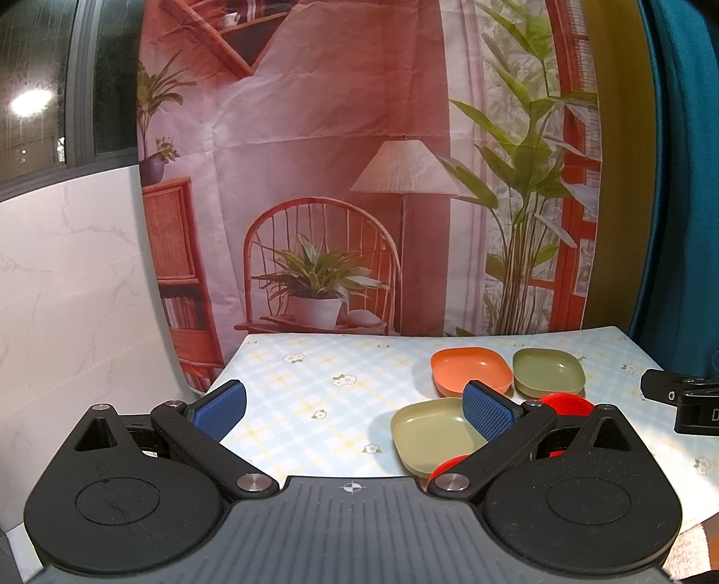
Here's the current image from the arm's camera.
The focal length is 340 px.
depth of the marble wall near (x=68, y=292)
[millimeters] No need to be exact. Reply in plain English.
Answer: 756 mm, roughly.
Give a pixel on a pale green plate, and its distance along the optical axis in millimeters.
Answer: (x=429, y=434), 446 mm
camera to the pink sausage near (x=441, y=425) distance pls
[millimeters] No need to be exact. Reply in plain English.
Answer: I can't find the pink sausage in this picture.
